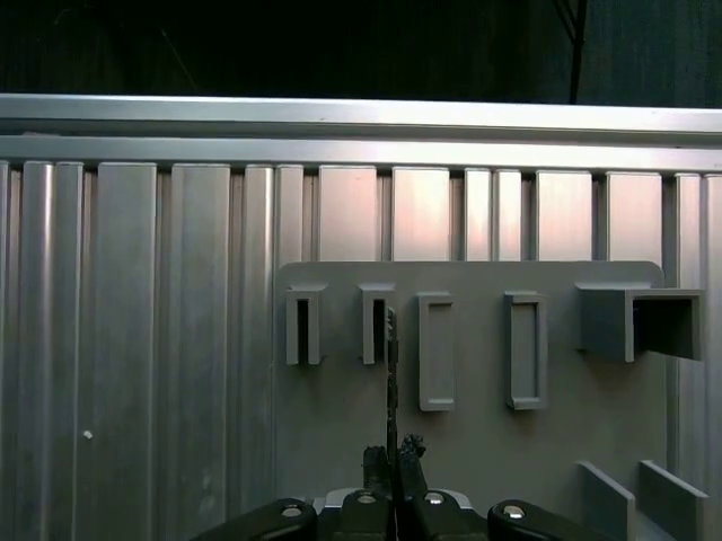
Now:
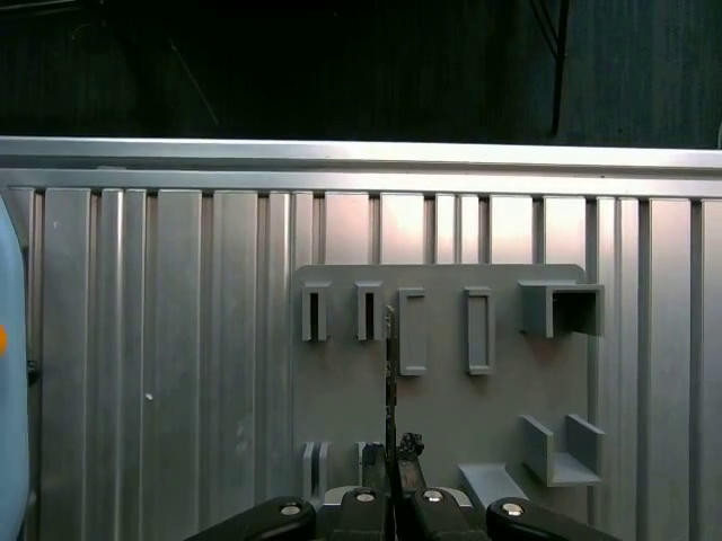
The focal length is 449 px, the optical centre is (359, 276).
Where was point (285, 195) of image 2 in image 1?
[267, 170]
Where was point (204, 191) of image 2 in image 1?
[160, 164]
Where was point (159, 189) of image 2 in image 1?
[100, 162]
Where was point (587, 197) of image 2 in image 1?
[663, 174]
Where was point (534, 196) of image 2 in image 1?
[593, 172]
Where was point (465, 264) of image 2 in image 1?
[504, 261]
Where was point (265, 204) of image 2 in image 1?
[241, 183]
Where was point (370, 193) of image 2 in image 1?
[379, 167]
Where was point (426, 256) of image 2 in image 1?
[453, 251]
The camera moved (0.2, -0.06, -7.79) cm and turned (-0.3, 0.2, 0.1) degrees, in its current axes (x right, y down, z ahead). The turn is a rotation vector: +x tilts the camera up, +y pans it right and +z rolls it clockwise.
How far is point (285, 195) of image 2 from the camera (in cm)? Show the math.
In image 1: (267, 170)
Lens distortion: small
With the camera's turn undone = (267, 170) rotated by (0.3, -0.2, -0.1) degrees = (265, 168)
Parallax in y = 168 - 195 = -27 px
Pixels from centre = 168 - 276 = -108 px
Depth = (focal length * move down - pixels from centre * move ahead) / parallax = (449 * (-0.06) - (-108) * (-7.79)) / (-27) = (-26.94 - 841.32) / (-27) = -868.26 / (-27) = 32.2 cm
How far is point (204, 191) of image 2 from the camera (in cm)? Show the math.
In image 1: (160, 164)
Lens distortion: small
With the camera's turn undone = (160, 164) rotated by (0.3, -0.2, -0.1) degrees = (158, 162)
Parallax in x = 158 - 204 = -46 px
Pixels from centre = 158 - 359 = -201 px
Depth = (focal length * move right - pixels from centre * move ahead) / parallax = (449 * 0.2 - (-201) * (-7.79)) / (-46) = (89.8 - 1565.79) / (-46) = -1475.99 / (-46) = 32.1 cm
